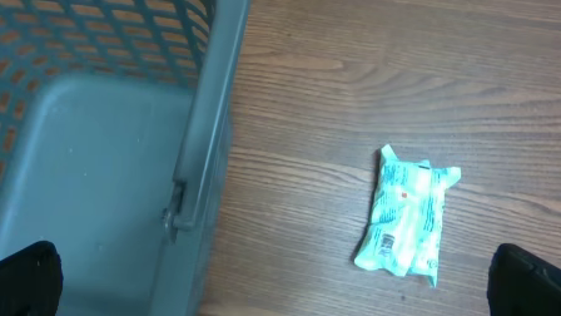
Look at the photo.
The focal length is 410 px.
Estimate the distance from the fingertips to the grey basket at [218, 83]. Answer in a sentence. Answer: I'd put it at 106 mm.
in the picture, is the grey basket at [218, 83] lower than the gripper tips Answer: No.
